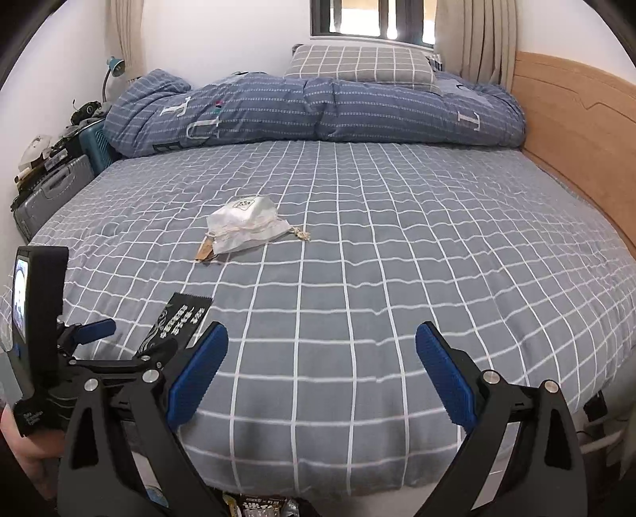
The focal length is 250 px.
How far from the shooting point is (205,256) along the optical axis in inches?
11.54

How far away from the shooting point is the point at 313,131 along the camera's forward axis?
28.97 inches

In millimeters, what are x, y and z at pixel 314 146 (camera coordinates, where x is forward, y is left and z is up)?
(712, 30, 351)

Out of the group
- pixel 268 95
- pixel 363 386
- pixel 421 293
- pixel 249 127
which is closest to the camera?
pixel 363 386

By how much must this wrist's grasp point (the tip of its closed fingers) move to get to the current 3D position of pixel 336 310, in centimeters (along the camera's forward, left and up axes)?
(11.4, -1.1, -1.5)

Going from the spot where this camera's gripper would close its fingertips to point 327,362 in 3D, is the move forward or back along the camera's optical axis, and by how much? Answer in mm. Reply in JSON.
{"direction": "forward", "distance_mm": 67}

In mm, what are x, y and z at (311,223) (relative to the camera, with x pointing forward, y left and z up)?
(360, 19, 53)

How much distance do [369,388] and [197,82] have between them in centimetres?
145.1

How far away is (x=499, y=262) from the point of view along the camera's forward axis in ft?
0.97

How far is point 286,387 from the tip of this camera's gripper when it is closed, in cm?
8.5

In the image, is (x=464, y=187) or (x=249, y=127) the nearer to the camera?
(x=464, y=187)

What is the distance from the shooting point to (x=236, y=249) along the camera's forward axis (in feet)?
0.98

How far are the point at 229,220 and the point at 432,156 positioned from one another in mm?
655

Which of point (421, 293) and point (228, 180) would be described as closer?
point (421, 293)

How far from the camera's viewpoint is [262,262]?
29.8cm

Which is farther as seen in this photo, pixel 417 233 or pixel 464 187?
pixel 464 187

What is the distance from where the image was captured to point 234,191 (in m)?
0.47

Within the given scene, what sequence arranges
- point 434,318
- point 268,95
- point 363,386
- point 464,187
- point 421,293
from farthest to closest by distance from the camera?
point 268,95, point 464,187, point 421,293, point 434,318, point 363,386

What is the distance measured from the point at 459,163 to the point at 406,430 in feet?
2.49

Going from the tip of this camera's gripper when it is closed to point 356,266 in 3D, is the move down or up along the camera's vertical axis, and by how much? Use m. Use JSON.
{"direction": "up", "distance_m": 0.028}

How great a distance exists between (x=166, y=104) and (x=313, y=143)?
0.69 meters

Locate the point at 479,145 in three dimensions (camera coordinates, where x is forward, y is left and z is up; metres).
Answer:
(0.831, -0.681, 0.498)

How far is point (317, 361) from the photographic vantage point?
195mm

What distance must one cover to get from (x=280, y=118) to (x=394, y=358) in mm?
759

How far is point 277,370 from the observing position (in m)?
0.19

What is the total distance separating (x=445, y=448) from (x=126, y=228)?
58.2 centimetres

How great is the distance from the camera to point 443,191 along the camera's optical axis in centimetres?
45.9
